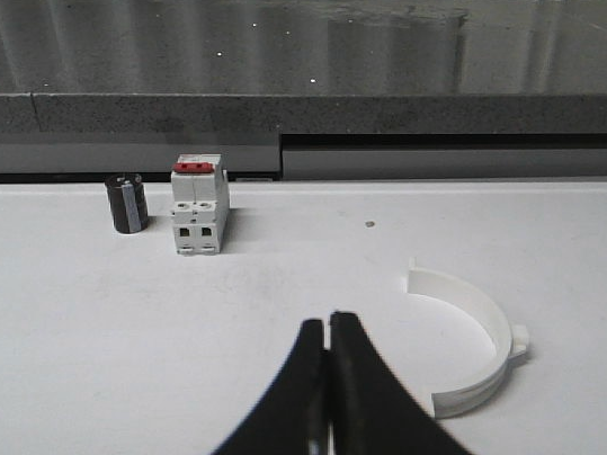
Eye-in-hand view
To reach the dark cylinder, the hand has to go left.
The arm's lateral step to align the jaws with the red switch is 11 centimetres left.
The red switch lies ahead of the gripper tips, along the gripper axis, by 32 centimetres.
